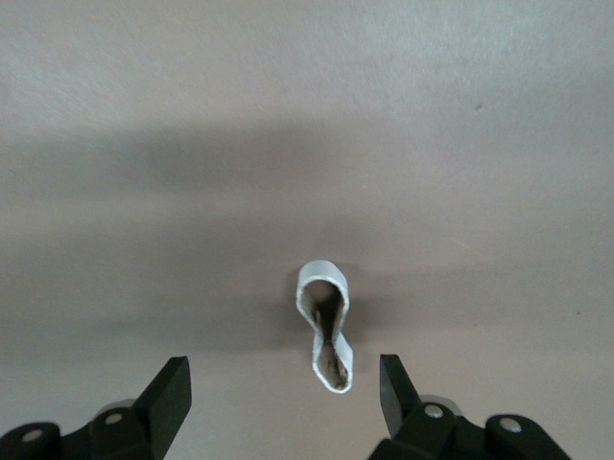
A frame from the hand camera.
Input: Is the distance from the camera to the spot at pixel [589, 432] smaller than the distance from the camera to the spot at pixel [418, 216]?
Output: no
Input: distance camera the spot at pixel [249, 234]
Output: 187 mm
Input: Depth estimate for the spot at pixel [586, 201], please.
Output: 177 mm
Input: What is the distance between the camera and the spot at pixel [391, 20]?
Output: 154 mm
